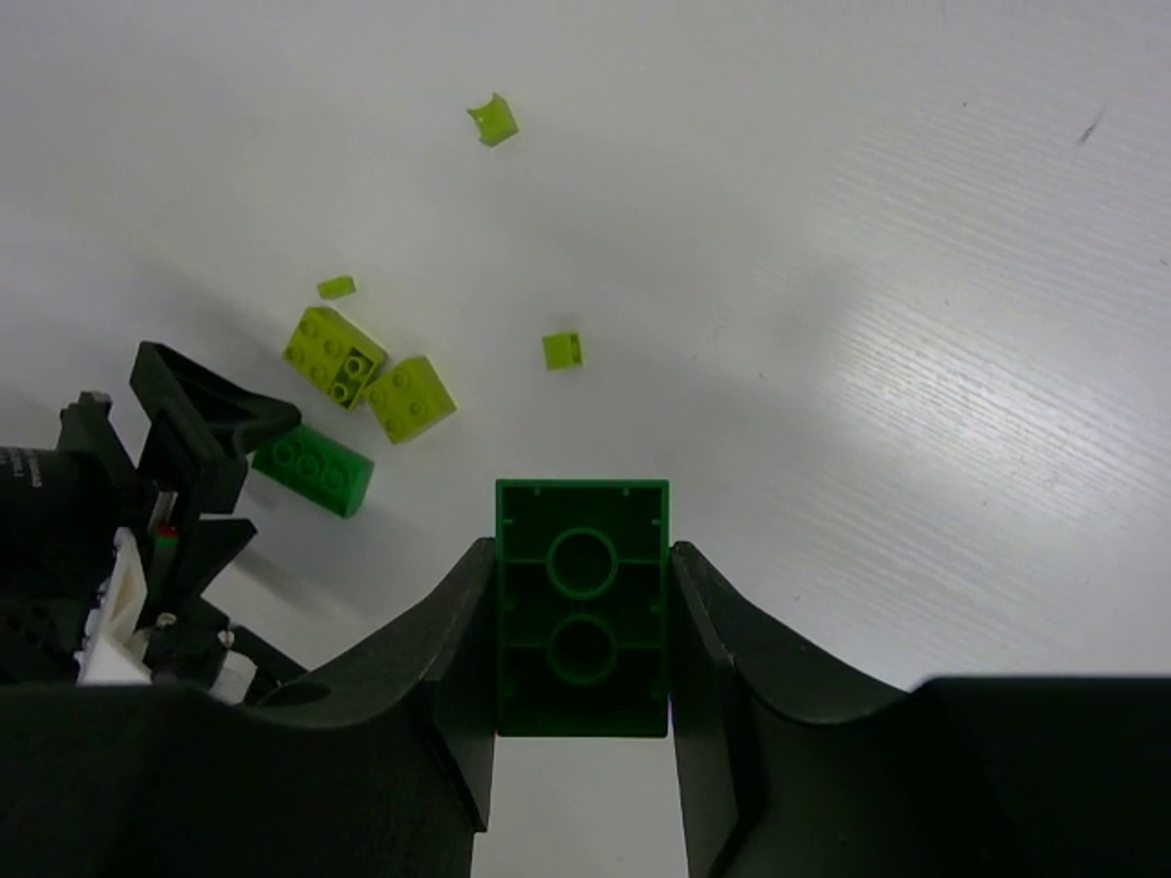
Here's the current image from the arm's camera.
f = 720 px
Distance between the big green lego seen at [579, 544] and the yellow-green lego seen at [332, 352] please
In cm, please.
26.6 cm
Not the length, the width: how wide is the yellow-green lego seen at [332, 352], in cm?
4.6 cm
distance camera the big green lego seen at [579, 544]
In cm, please.
13.0 cm
